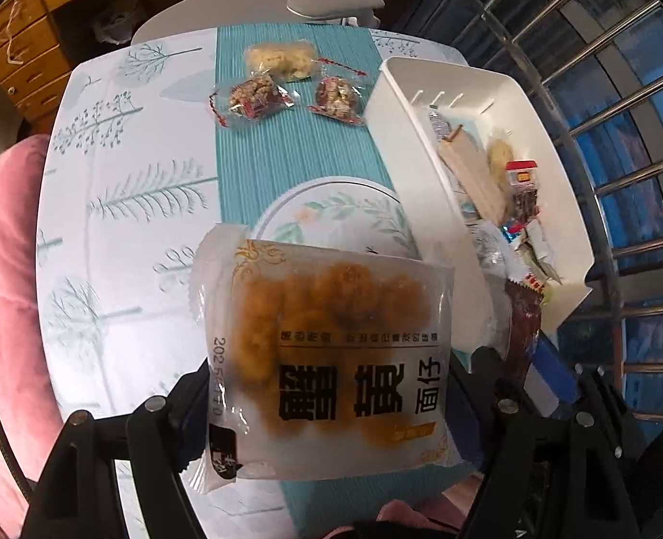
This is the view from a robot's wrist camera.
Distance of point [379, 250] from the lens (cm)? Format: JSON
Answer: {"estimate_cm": 29.3}
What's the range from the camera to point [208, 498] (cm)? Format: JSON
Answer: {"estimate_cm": 20.8}
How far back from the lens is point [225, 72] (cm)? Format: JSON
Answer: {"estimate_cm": 28.0}
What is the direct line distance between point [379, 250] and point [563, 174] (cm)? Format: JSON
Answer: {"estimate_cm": 28.7}
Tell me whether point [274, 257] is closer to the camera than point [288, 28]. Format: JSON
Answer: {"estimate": true}
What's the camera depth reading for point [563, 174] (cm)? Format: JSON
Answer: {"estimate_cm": 29.2}
